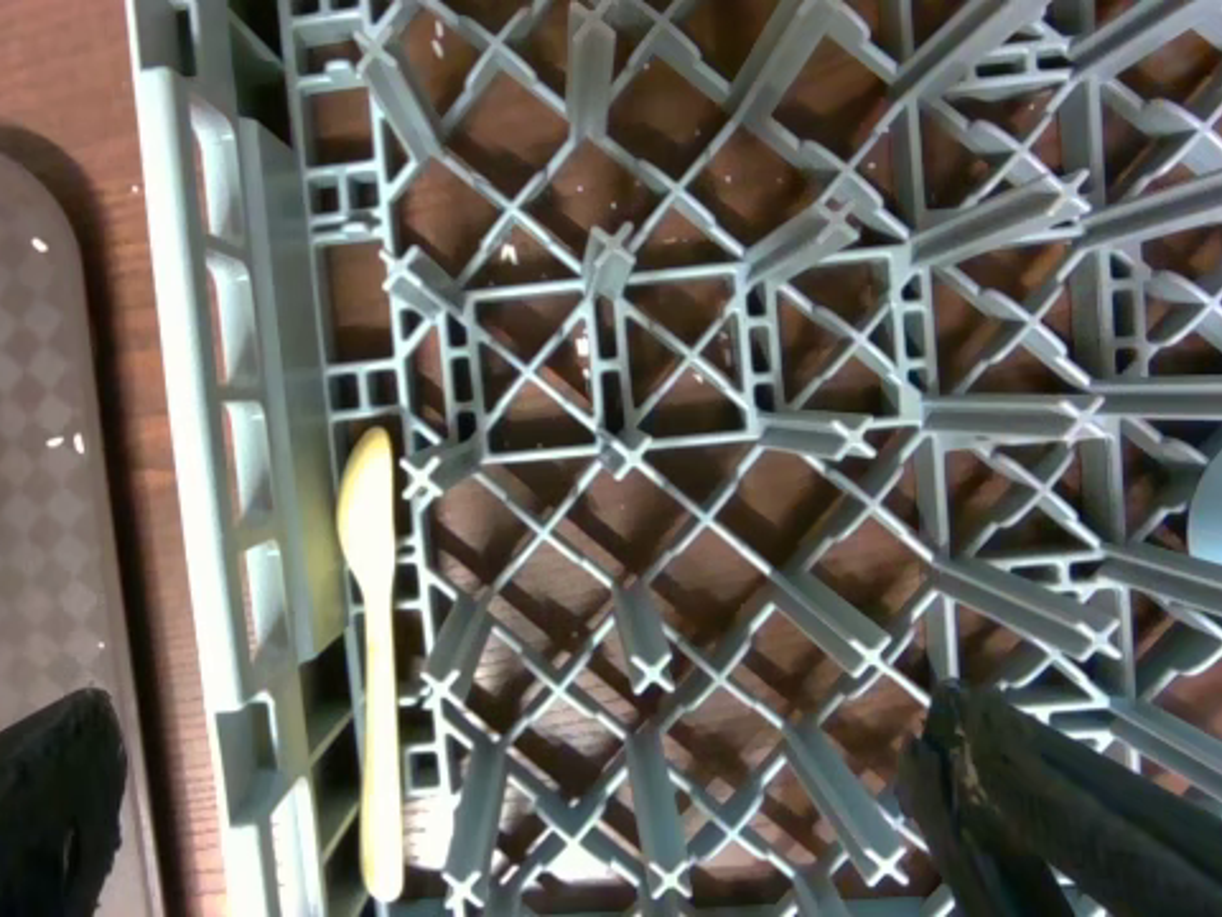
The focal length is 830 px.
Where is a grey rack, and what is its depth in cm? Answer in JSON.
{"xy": [260, 383], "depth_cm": 23.5}
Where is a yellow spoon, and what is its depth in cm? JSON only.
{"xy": [367, 536], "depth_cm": 26.9}
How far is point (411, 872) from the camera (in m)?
0.303
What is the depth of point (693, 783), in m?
0.289
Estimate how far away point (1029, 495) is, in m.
0.261
